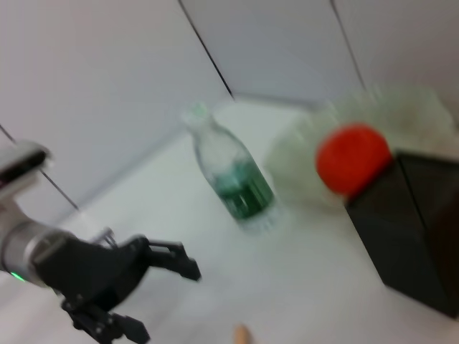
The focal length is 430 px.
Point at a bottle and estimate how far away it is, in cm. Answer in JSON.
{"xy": [226, 164], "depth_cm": 47.8}
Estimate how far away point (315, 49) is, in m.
0.635
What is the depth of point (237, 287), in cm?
49.0
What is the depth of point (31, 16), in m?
0.734
